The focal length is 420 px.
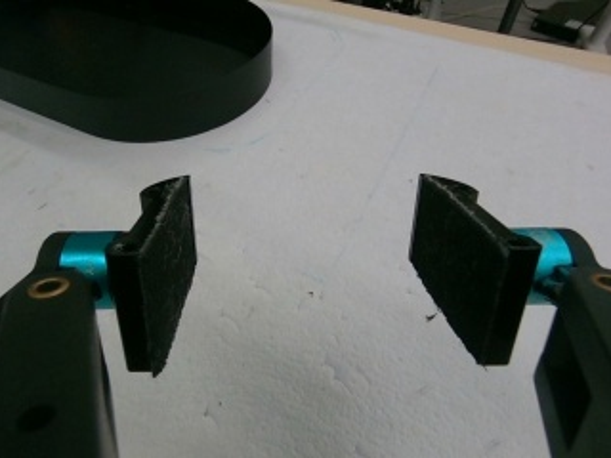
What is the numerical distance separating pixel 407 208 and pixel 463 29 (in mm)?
226

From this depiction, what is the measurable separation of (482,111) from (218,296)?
0.20 m

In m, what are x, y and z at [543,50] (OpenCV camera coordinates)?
(0.183, -0.138, 0.336)

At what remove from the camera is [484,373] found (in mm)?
159

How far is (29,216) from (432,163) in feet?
0.70

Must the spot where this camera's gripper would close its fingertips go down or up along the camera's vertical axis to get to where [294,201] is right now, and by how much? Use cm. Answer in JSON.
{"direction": "up", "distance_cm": 2.0}

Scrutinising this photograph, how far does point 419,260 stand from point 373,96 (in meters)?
0.19

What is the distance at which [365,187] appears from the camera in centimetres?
22.0

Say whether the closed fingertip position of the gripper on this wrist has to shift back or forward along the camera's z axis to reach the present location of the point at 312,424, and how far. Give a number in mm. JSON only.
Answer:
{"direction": "forward", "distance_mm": 30}

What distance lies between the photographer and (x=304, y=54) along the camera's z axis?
1.024 ft

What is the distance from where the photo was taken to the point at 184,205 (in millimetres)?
106

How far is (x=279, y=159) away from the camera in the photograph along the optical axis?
0.23 metres

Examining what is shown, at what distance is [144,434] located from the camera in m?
0.14

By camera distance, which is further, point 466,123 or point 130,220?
point 466,123

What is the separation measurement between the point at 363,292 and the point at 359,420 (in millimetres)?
52

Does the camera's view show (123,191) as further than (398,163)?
No

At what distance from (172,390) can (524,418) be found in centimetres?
12.3

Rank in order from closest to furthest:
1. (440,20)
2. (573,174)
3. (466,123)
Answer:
(573,174)
(466,123)
(440,20)

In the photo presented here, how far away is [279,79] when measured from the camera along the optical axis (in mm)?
287

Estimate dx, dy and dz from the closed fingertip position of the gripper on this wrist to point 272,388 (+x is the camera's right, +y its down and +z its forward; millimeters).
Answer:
(-12, 52, 37)

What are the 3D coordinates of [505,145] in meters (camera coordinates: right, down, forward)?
(0.114, -0.048, 0.248)

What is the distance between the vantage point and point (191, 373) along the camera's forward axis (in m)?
0.15

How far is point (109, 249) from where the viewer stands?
0.07 metres

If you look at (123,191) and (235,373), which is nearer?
(235,373)

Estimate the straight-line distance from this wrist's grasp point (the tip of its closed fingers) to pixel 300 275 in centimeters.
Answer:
7.1

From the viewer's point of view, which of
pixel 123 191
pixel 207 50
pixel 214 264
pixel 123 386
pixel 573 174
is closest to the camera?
pixel 123 386

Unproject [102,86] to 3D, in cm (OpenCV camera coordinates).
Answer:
(-14.1, -9.9, 27.5)
